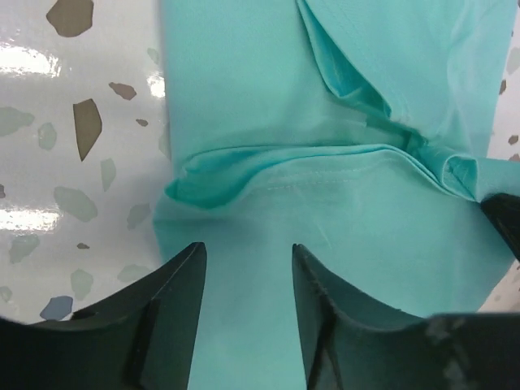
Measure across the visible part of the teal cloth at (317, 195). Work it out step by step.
True span ≈ 18.4 cm
Edges: (163, 195), (488, 195)
Apparent span = 488 - 163 = 325 px
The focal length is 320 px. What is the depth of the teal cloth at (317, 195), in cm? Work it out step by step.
Distance from the camera = focal length * true span / apparent span = 320 * 18.4 / 325 = 18.1 cm
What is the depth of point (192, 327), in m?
0.119
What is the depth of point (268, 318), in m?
0.199
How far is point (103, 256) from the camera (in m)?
0.158
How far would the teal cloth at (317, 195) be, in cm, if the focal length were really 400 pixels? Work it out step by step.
Distance from the camera = focal length * true span / apparent span = 400 * 18.4 / 325 = 22.6 cm
